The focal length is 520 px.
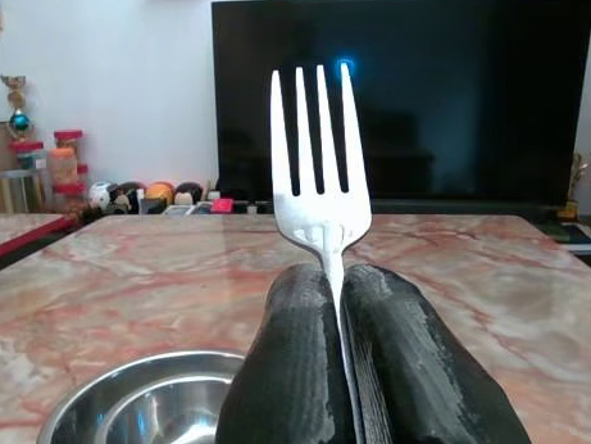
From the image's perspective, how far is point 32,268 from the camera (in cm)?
77.8

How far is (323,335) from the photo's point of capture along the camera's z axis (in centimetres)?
7.1

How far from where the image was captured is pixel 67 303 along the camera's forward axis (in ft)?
2.097

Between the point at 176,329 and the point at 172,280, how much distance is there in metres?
0.163

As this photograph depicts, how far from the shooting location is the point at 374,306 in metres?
0.077

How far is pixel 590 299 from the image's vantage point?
2.031 ft

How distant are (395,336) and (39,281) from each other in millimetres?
759

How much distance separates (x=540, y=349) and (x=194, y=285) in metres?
0.420

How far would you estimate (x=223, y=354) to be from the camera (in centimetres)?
40.9

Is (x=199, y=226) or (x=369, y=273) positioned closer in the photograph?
(x=369, y=273)

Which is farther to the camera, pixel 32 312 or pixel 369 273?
pixel 32 312

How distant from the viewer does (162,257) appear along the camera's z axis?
32.19 inches

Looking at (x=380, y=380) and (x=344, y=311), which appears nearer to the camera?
(x=380, y=380)

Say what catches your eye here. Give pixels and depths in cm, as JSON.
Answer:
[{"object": "fork", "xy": [323, 213], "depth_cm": 11.9}]

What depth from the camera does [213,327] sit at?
0.559 m

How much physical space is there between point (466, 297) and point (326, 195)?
55.4cm

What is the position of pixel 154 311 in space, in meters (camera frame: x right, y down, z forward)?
(-0.170, 0.107, 0.609)

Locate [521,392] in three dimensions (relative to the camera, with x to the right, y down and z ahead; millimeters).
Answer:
(189, 143, 432)
